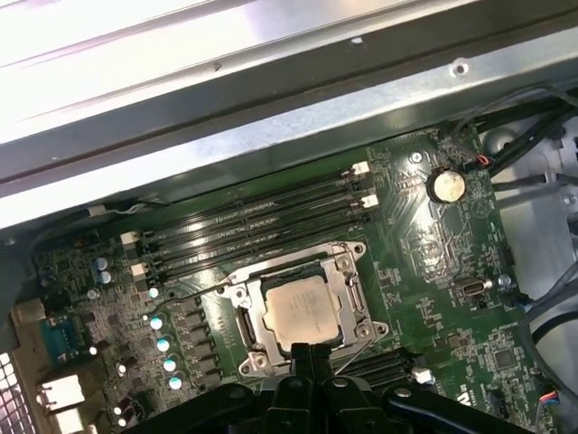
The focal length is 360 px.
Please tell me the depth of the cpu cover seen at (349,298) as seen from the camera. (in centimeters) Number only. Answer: 23.0
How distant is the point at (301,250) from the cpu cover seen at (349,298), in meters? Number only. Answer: 0.044
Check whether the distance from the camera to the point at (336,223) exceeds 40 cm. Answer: Nope
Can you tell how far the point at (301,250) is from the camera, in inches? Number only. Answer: 9.2
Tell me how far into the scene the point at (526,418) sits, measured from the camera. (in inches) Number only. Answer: 9.5
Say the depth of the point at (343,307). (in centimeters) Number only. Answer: 22.8
